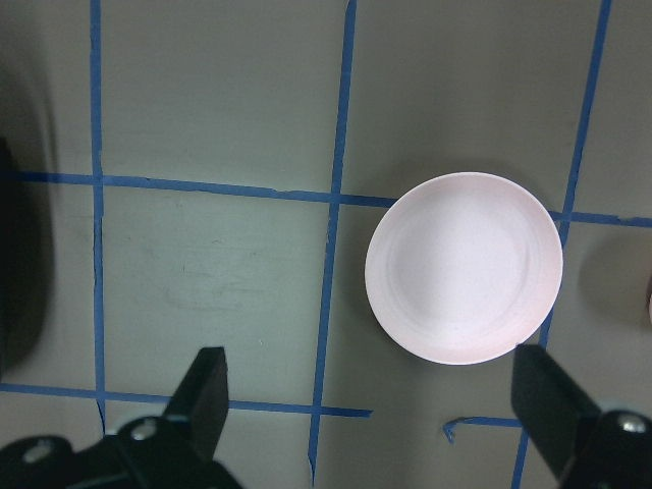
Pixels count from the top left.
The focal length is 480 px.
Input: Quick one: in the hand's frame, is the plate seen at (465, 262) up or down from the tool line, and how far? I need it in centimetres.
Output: 5.0 down
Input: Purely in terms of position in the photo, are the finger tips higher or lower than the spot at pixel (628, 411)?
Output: higher
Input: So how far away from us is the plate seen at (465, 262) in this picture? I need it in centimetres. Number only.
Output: 49.1
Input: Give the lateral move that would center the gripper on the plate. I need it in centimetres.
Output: 11.6 right
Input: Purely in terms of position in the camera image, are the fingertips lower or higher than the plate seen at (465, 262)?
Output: lower
